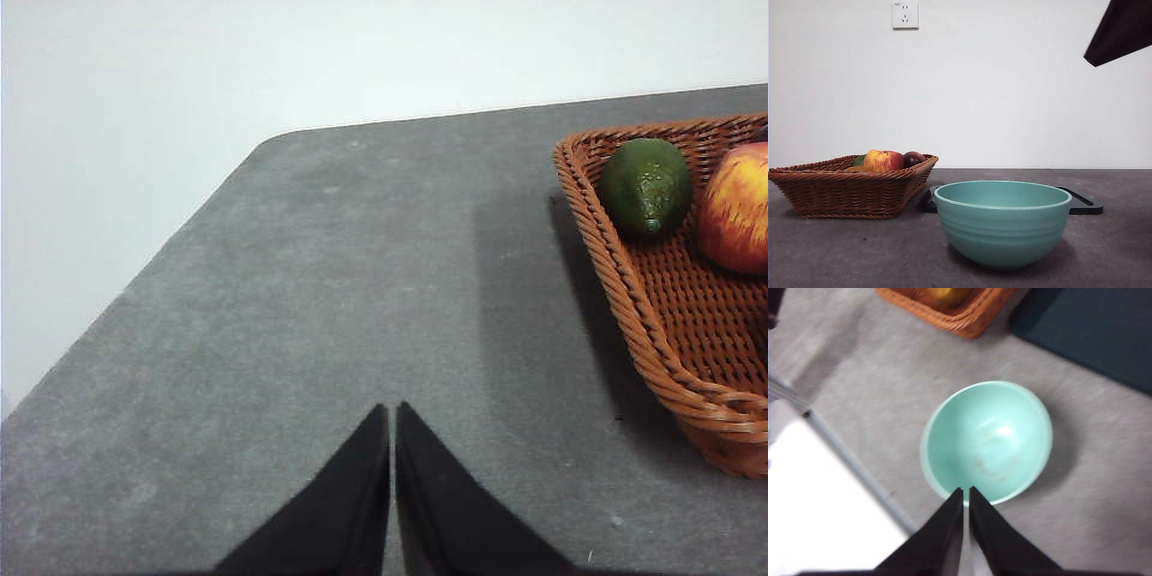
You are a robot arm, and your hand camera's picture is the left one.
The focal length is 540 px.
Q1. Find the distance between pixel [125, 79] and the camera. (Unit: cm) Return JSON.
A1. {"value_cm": 71.3}

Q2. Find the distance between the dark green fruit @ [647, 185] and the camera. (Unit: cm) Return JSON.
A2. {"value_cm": 33.7}

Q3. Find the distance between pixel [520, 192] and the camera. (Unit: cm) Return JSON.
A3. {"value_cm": 47.9}

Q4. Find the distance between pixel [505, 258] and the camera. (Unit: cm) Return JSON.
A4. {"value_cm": 39.1}

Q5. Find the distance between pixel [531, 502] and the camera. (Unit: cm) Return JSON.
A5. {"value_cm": 22.9}

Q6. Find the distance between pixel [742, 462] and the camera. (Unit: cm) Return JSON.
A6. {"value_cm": 21.1}

